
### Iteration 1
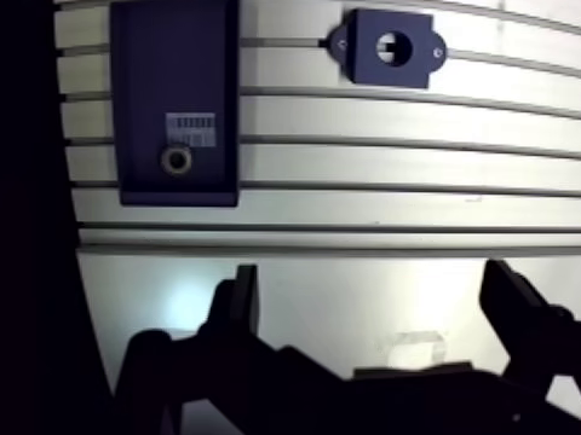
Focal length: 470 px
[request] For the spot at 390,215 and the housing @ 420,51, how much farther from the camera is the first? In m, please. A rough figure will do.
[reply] 0.10 m
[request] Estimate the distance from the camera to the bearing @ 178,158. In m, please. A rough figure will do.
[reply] 0.47 m

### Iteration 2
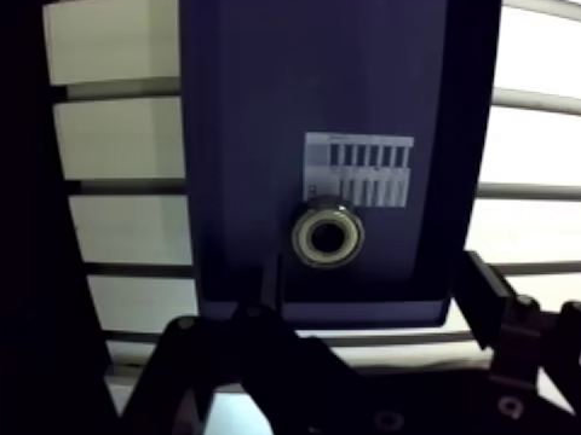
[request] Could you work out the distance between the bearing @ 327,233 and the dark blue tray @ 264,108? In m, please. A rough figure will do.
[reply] 0.07 m

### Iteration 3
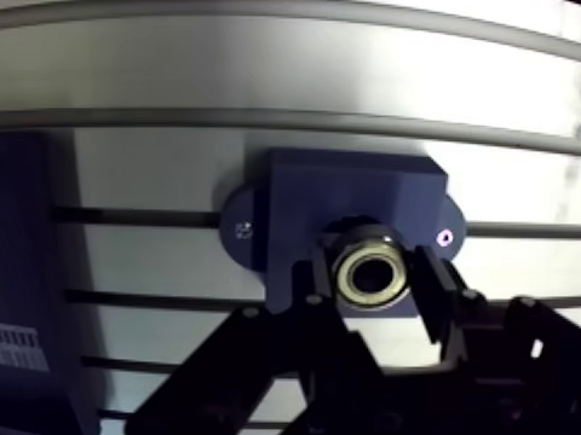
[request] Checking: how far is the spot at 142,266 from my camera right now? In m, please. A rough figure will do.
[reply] 0.23 m
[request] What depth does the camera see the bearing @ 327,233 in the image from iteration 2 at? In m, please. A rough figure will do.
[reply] 0.22 m
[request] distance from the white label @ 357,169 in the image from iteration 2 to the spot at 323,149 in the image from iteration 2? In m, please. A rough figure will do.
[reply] 0.02 m

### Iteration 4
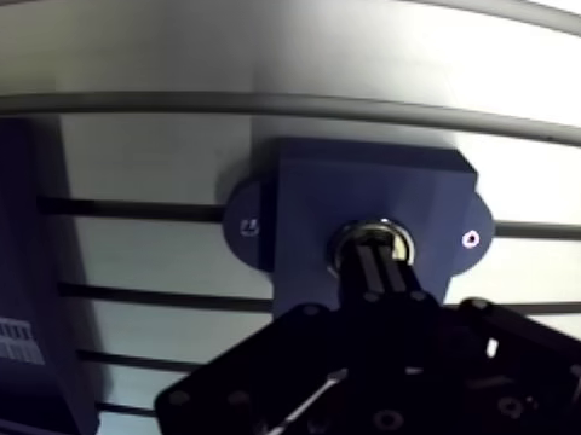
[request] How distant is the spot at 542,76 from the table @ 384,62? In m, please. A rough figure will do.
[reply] 0.07 m
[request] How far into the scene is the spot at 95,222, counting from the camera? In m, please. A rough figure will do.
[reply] 0.20 m
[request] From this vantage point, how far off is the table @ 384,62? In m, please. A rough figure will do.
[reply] 0.17 m

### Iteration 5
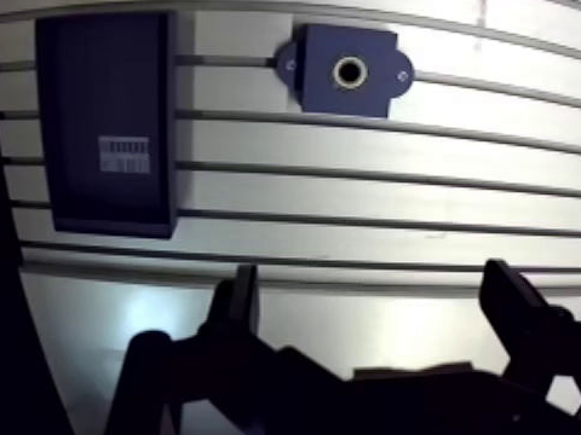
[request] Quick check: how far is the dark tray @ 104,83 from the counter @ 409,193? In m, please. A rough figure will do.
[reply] 0.31 m

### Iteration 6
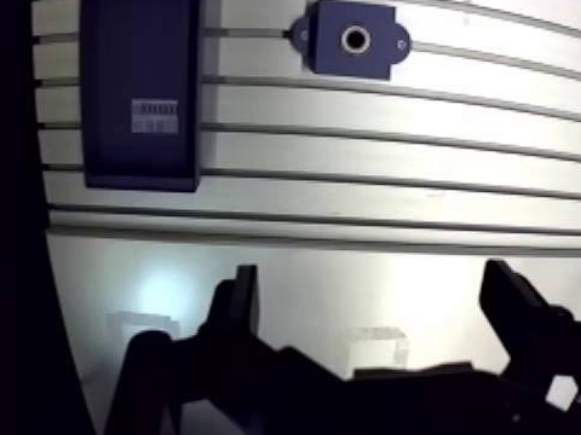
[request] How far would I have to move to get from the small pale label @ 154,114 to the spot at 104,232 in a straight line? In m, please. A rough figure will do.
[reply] 0.16 m
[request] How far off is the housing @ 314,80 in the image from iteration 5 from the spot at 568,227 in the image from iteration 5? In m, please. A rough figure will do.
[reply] 0.34 m
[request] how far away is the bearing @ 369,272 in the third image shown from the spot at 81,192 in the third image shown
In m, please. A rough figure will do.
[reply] 0.14 m
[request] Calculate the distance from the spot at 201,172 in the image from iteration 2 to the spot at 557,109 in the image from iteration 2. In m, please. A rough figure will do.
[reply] 0.18 m
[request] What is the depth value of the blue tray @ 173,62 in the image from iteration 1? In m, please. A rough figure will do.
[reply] 0.43 m
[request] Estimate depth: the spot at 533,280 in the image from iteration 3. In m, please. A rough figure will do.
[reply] 0.24 m
